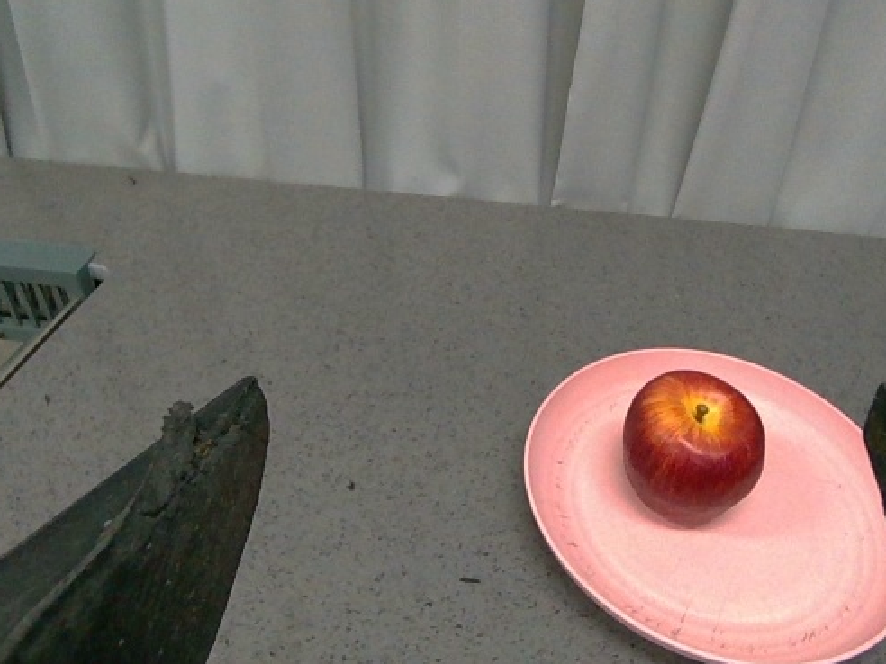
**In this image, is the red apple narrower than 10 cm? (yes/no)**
yes

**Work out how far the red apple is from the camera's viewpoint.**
38.7 cm from the camera.

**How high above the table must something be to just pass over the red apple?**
Its top is 7.9 cm up.

